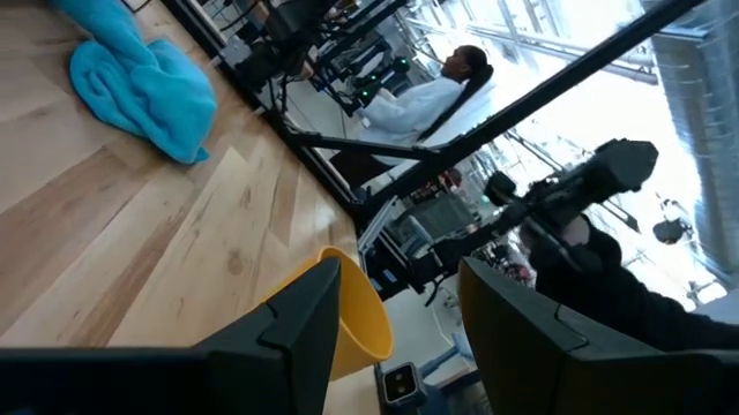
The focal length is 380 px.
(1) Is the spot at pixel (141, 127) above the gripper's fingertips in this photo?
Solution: Yes
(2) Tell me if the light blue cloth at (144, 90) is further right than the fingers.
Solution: No
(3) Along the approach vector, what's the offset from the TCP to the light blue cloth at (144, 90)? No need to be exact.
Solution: Around 11 in
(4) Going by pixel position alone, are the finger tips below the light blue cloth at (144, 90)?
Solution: Yes
